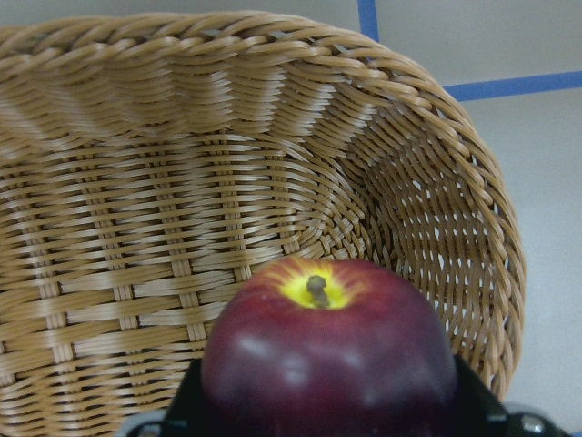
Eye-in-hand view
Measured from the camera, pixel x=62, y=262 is 0.211 metres away.
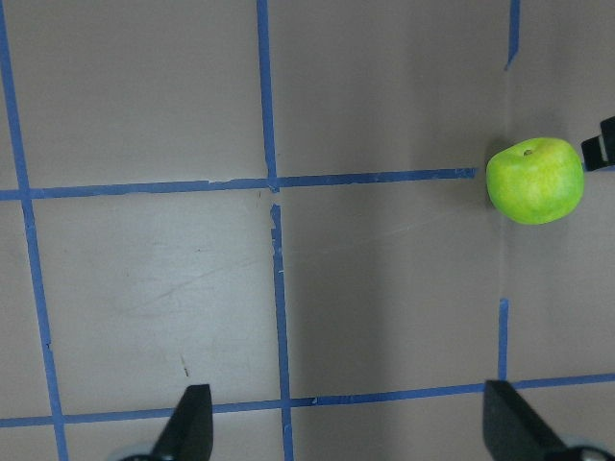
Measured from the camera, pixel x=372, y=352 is 0.479 metres away.
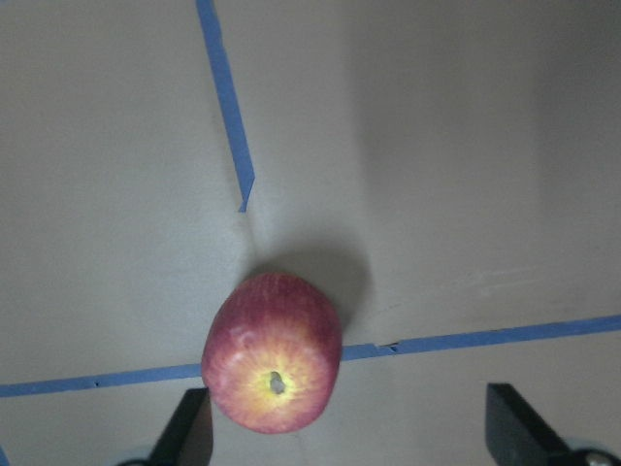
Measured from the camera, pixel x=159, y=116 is 0.243 metres away.
